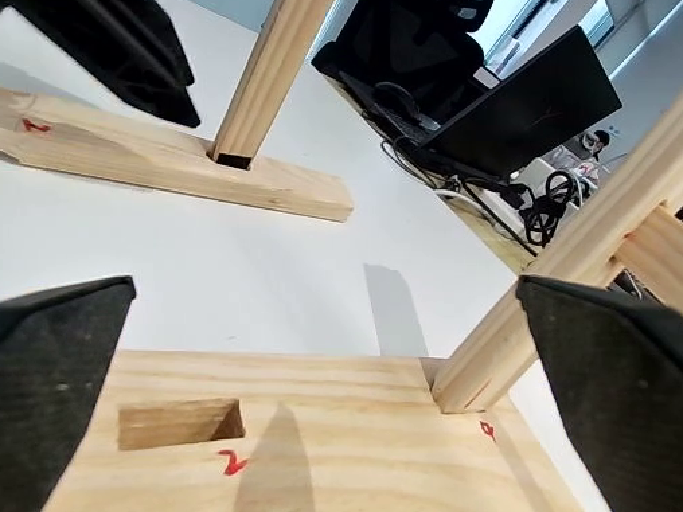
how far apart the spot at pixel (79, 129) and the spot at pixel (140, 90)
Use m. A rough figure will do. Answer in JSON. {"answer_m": 0.06}
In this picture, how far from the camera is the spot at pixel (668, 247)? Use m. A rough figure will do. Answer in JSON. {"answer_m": 0.16}
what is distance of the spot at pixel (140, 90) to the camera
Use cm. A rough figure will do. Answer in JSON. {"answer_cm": 17}
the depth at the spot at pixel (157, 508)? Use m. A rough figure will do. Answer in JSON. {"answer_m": 0.10}
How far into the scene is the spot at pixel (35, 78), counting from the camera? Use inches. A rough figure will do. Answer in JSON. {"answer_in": 10}
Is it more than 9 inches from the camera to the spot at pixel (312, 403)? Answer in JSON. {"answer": false}
